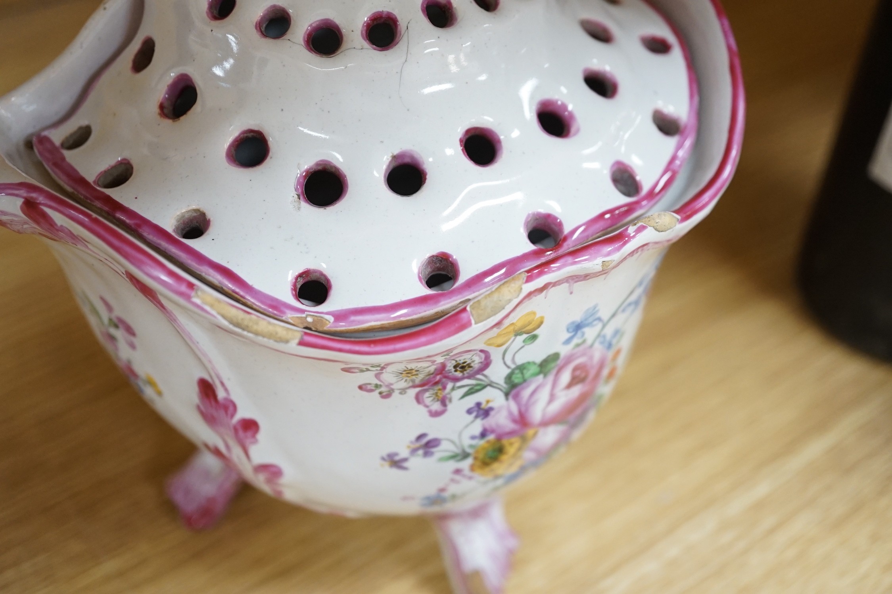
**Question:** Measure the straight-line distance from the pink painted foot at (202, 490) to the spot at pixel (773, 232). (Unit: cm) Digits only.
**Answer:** 28.7

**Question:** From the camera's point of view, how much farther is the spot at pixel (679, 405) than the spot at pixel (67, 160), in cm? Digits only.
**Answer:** 15.2

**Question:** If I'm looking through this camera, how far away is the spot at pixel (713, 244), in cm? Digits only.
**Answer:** 57.9

